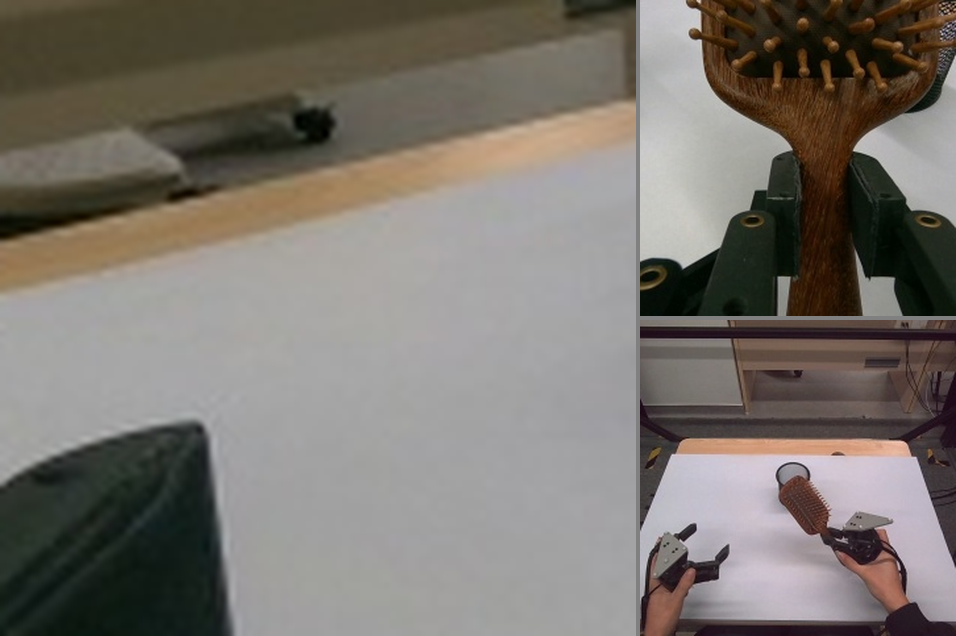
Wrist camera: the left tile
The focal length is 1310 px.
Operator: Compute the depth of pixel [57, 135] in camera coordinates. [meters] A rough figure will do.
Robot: 1.53
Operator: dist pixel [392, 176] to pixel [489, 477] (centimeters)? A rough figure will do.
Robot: 25
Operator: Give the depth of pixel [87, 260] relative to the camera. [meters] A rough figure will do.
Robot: 0.52
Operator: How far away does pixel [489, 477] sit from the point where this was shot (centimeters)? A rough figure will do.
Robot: 31
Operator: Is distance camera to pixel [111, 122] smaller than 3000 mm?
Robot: Yes
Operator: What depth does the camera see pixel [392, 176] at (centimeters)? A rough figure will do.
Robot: 55
